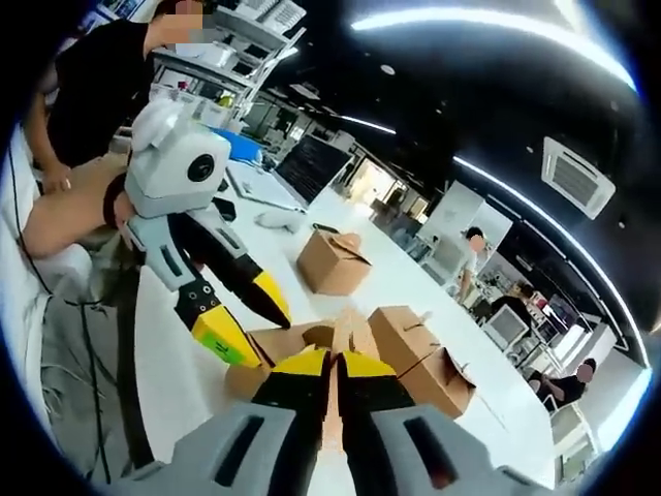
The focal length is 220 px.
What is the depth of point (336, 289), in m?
0.405
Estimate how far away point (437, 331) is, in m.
0.540
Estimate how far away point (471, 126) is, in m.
2.329
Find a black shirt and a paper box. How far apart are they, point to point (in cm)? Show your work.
Black shirt: at (514, 304), depth ≈ 171.9 cm
Paper box: at (332, 264), depth ≈ 36.6 cm
Offset in the image plane ≈ 207.8 cm
Depth offset = 171.9 - 36.6 = 135.3 cm
Straight-line distance = sqrt(offset in the image plane^2 + depth offset^2) = sqrt(207.8^2 + 135.3^2) = 248.0 cm
